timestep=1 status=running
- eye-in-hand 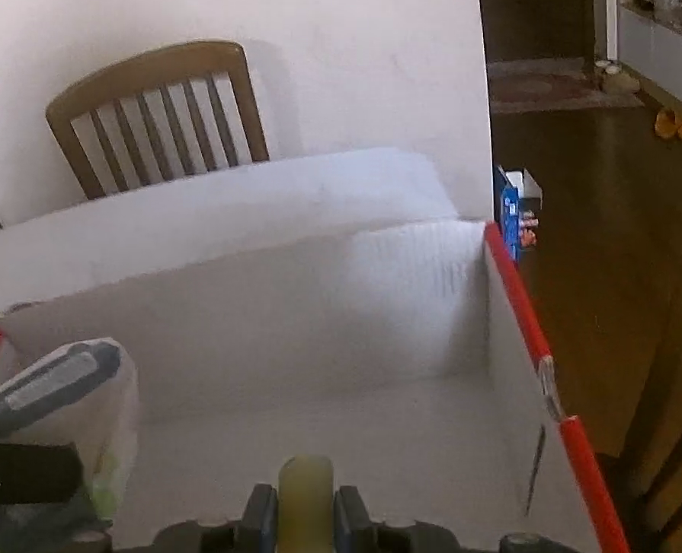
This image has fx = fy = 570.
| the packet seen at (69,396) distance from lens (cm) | 16.3 |
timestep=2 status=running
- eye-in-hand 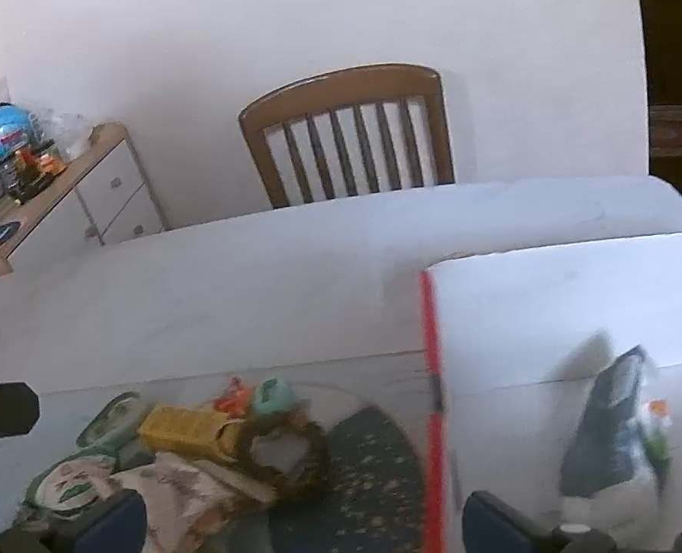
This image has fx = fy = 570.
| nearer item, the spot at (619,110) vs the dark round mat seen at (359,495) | dark round mat seen at (359,495) |
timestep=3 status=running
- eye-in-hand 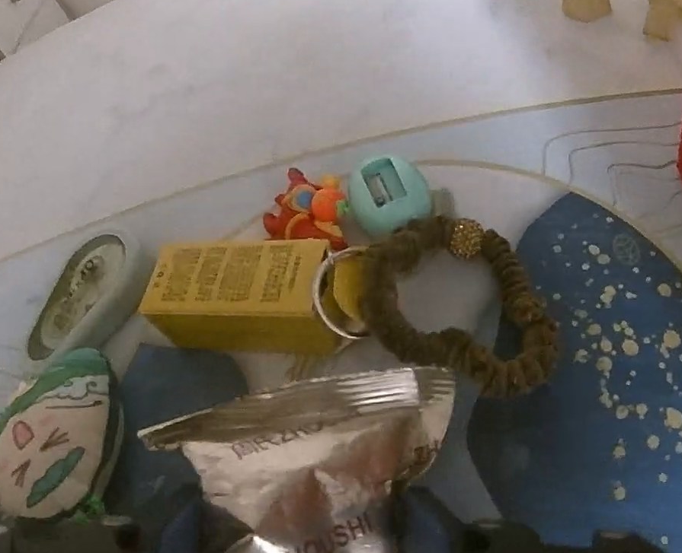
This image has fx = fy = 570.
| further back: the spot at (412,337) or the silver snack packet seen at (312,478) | spot at (412,337) |
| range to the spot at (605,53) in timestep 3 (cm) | 26.4 |
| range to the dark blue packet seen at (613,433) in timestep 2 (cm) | 27.1 |
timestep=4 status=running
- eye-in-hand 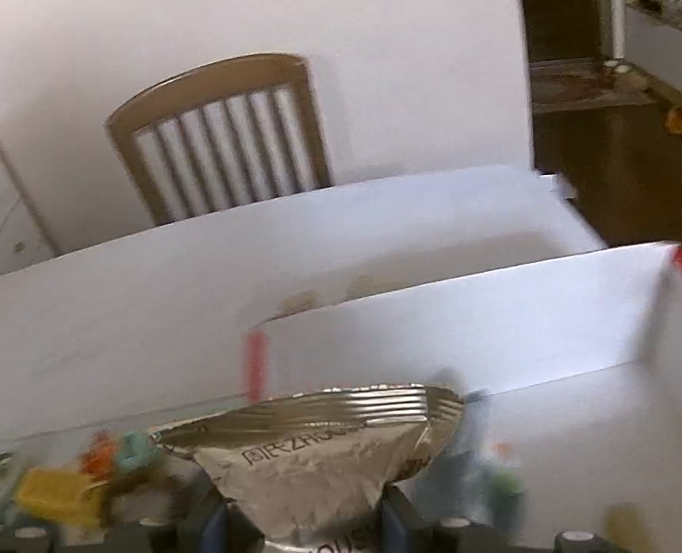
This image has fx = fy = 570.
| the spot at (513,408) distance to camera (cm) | 37.9 |
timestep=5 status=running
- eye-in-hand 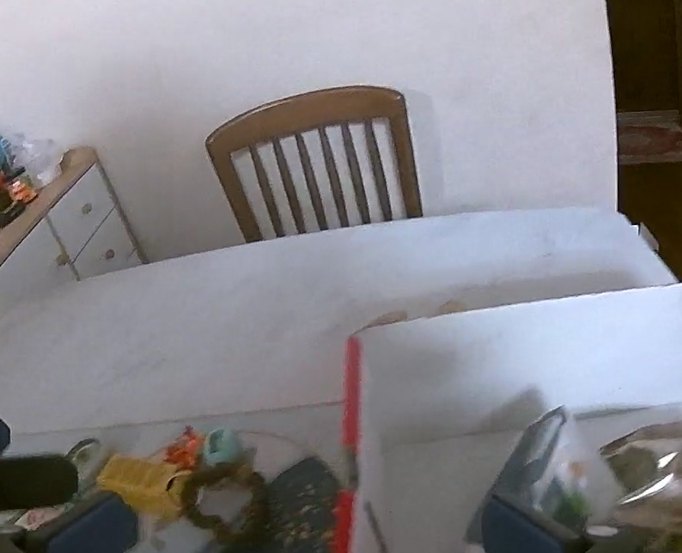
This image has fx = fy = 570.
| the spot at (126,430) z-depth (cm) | 49.3 |
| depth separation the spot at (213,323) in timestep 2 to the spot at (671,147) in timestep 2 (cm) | 173.6 |
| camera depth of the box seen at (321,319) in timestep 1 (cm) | 30.2 |
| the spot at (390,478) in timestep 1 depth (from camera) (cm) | 28.6 |
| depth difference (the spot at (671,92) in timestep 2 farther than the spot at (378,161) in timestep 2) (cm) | 125.5 |
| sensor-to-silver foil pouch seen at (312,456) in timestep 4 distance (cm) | 13.3 |
